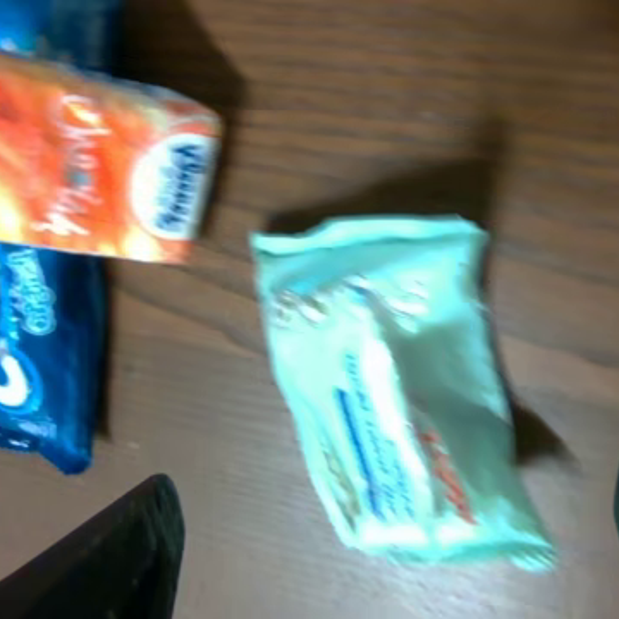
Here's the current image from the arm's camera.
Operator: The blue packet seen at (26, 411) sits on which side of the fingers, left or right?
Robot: left
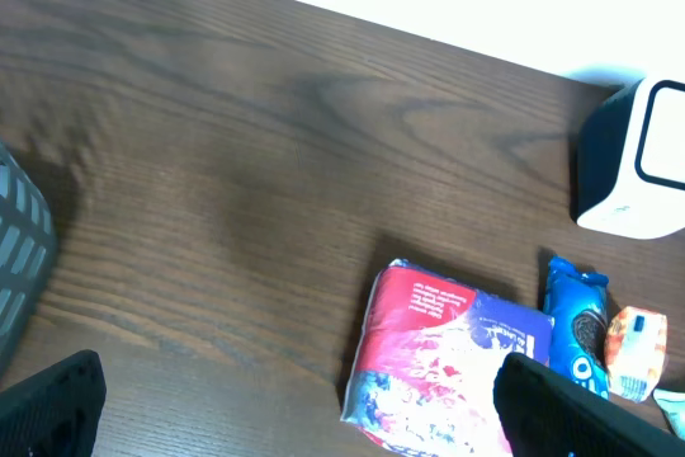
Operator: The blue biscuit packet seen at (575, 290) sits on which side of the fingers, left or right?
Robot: right
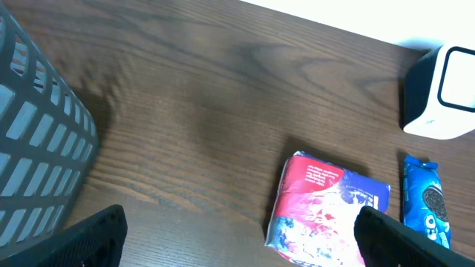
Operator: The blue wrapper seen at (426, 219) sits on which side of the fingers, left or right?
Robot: right
